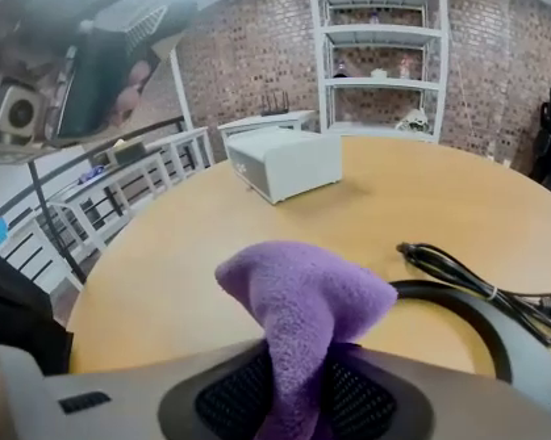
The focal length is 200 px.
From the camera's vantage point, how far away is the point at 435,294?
0.401 ft

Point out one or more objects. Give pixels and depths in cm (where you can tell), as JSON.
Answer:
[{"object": "purple cloth", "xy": [305, 305], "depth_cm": 8.3}, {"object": "cord", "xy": [484, 284]}]

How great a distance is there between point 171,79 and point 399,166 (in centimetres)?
345.5

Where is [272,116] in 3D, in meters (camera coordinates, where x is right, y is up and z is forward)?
(-0.039, 0.987, 1.798)

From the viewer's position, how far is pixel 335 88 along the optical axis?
1.85 metres

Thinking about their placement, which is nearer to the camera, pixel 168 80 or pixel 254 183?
pixel 254 183

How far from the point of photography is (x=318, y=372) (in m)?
0.07

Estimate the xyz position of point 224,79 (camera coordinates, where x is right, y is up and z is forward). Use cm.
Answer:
(-68.7, 181.4, 229.9)

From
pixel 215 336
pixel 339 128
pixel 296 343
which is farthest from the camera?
pixel 339 128

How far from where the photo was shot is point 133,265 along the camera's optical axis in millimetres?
249

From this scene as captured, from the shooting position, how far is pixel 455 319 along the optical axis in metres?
0.10

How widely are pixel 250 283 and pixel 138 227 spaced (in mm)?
351

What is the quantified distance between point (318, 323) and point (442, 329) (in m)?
0.11

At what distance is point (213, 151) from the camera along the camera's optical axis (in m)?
2.99

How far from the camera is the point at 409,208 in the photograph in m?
0.25

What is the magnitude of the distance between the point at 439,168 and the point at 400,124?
1.37 metres

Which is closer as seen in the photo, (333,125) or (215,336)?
(215,336)

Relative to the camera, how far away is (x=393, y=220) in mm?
232
